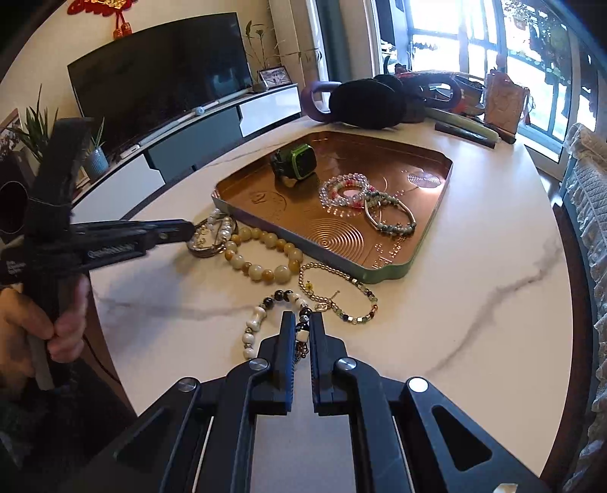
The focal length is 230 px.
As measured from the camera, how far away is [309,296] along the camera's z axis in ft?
0.570

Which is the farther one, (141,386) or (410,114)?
(410,114)

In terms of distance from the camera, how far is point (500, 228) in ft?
0.618

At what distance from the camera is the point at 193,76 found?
0.942 metres

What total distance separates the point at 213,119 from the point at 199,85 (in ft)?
0.941

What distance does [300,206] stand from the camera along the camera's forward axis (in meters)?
0.253

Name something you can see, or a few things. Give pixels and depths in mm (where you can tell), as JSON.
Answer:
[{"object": "green watch", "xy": [298, 163], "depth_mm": 272}, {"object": "black-and-white bracelet", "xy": [258, 322]}]

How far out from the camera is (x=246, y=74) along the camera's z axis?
118.3 cm

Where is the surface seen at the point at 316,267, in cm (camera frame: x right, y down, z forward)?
(1.2, 0.8, 19.2)

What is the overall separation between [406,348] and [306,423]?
0.079m

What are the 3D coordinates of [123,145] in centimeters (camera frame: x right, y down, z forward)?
(-93.3, -59.1, 84.5)

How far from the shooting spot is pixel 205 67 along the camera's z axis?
956mm

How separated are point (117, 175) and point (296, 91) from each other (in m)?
1.336

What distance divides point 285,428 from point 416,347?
98 millimetres

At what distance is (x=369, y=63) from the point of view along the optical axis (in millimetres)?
1448

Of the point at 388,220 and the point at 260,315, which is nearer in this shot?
the point at 260,315

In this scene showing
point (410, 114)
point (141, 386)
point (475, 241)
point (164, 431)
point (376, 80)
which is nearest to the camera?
point (164, 431)

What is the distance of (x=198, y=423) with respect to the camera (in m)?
0.053
